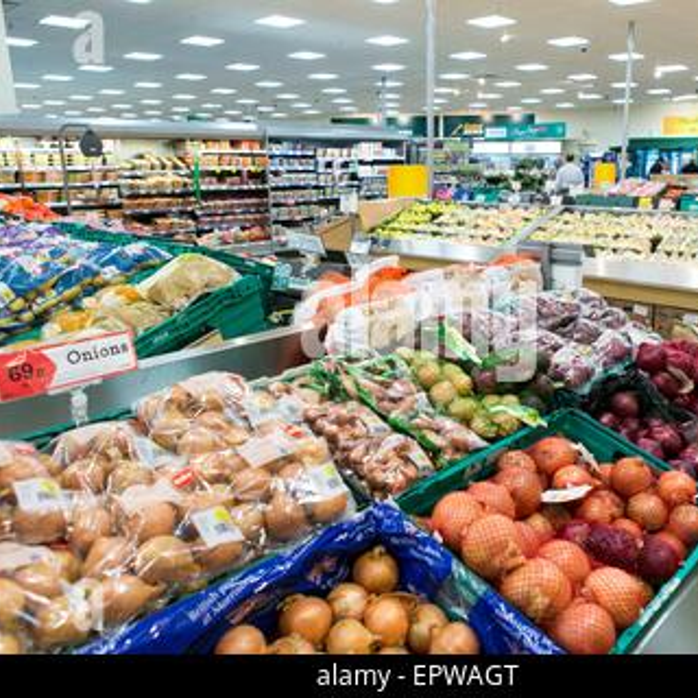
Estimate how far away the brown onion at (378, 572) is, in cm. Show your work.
Opposite edges: (378, 544), (378, 593)
Actual size ≈ 8.8 cm
Apparent size = 593 - 544 = 49 px
Focal length ≈ 670 px
Distance = focal length · actual size / apparent size = 670 · 8.8 / 49 = 120.3 cm
